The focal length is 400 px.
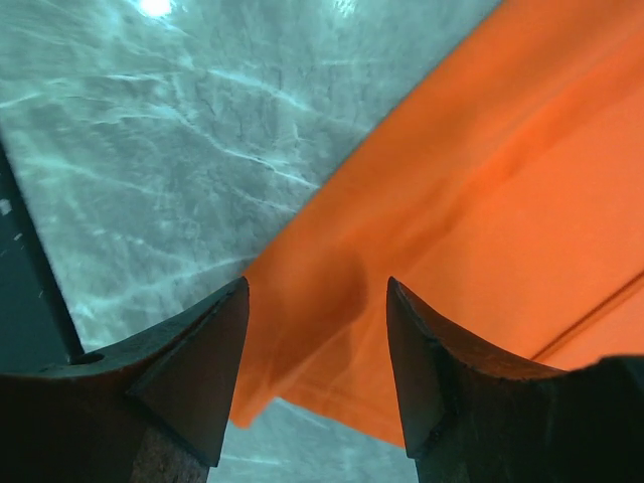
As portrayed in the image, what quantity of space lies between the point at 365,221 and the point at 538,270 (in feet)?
0.33

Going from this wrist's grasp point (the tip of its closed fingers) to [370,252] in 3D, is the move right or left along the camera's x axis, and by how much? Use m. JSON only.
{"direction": "right", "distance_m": 0.025}

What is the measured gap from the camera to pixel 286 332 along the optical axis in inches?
7.80

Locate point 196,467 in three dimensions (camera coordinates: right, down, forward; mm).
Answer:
(-32, 55, 95)

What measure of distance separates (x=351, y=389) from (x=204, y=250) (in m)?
0.12

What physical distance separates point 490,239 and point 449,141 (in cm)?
5.7

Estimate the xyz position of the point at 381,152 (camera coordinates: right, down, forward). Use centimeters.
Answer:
(2.3, -3.8, 17.3)

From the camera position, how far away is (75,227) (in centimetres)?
16.8

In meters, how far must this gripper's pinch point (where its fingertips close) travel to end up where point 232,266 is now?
0.06

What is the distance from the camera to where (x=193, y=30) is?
0.14m

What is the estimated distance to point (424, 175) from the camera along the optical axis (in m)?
0.18

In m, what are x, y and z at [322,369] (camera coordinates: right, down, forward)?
(-0.004, 0.071, 0.216)

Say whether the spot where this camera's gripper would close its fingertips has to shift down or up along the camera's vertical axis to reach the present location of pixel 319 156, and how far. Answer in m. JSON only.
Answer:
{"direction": "up", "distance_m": 0.054}

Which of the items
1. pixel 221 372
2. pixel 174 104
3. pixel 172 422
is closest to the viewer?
pixel 172 422

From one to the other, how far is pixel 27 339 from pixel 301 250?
13.7cm

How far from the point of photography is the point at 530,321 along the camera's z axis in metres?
0.23

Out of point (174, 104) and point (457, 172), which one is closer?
point (174, 104)

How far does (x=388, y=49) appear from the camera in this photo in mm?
156

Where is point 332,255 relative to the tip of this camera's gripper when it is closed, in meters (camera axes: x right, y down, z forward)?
(0.006, -0.011, 0.038)

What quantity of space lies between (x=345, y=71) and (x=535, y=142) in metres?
0.09

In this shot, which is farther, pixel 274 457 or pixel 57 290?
pixel 274 457

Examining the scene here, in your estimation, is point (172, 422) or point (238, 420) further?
point (238, 420)

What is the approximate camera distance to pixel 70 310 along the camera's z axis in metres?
0.18

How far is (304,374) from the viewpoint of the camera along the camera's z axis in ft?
0.70

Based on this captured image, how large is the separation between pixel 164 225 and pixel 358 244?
0.09 m

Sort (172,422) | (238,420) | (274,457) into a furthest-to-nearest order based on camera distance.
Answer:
(274,457) → (238,420) → (172,422)

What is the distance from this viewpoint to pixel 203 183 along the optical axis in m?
0.17
